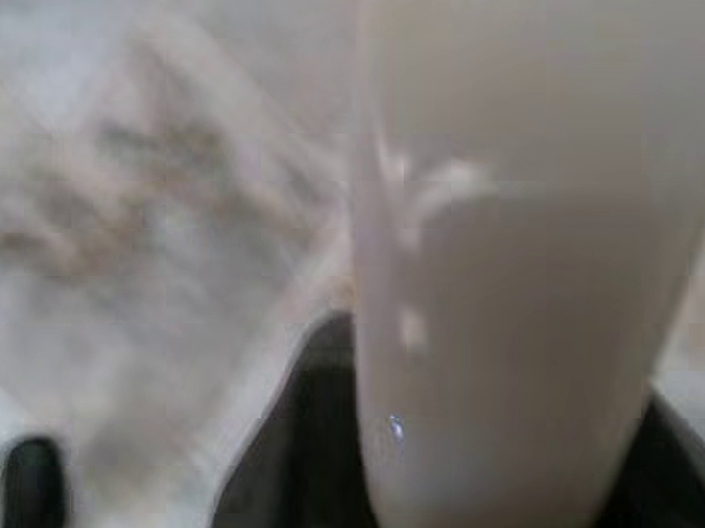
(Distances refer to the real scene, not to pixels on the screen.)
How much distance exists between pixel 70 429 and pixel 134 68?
16.25 inches

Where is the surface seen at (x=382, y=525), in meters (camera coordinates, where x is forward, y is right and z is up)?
(0.059, 0.003, -0.027)

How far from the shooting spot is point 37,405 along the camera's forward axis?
0.641 m

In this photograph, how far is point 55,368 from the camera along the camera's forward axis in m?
0.647

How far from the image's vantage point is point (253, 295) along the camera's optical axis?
665 millimetres

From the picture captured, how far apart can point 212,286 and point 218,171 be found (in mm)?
131

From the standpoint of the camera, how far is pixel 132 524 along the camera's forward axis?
2.057 ft

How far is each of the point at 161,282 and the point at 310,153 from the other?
221 millimetres

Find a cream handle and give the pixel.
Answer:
(548,242)

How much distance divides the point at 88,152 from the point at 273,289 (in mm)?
263

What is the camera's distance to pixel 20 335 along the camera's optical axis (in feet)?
2.135

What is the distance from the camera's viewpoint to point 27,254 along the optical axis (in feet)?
2.177

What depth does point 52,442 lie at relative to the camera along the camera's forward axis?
21.00 inches

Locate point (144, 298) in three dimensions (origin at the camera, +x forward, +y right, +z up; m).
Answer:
(0.660, -0.229, -0.039)

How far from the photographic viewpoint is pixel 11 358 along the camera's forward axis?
0.647 m
